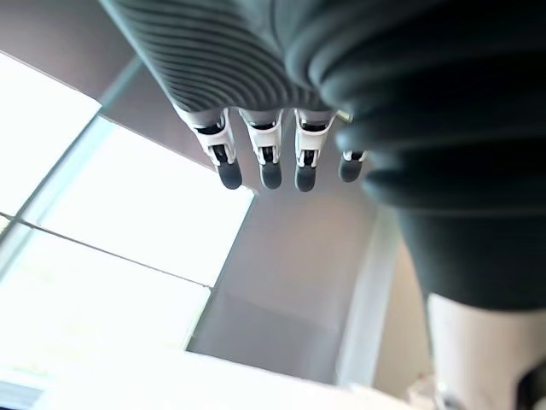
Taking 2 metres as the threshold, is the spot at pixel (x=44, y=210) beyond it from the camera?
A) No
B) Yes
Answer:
A) No
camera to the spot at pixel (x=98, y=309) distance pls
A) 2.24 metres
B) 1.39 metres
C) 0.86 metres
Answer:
B) 1.39 metres
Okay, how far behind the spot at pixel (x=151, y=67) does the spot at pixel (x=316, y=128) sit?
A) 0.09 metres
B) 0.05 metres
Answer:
B) 0.05 metres
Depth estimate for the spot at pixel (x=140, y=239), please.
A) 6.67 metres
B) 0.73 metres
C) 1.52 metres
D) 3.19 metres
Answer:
C) 1.52 metres
